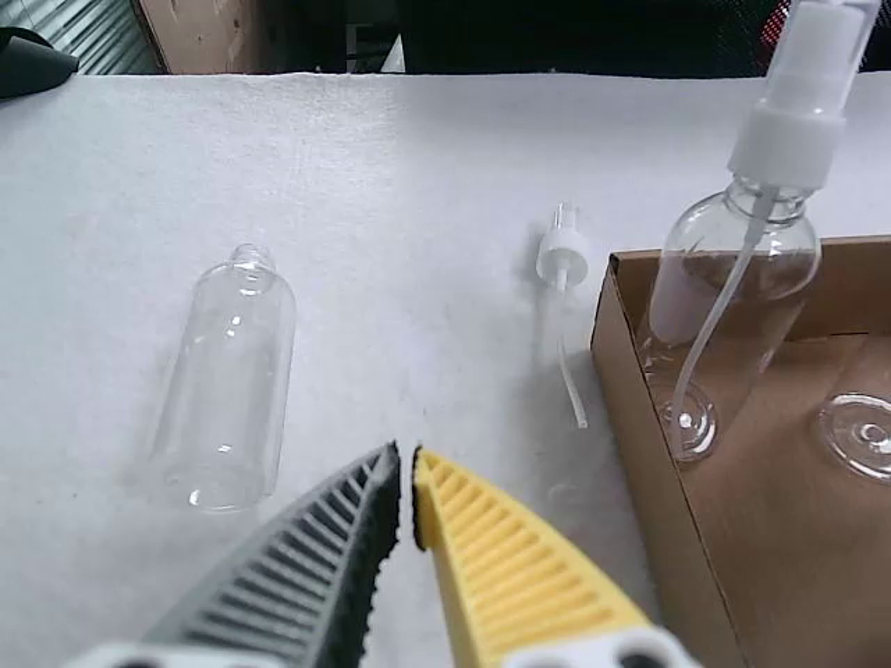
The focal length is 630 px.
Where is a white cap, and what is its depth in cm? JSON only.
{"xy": [790, 135], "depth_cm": 14.5}
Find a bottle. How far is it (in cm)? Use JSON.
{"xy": [741, 253], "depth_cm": 16.8}
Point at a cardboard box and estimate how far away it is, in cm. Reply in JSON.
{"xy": [769, 539], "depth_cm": 20.9}
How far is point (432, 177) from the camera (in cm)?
35.4
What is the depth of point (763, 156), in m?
0.153
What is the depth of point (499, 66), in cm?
57.1
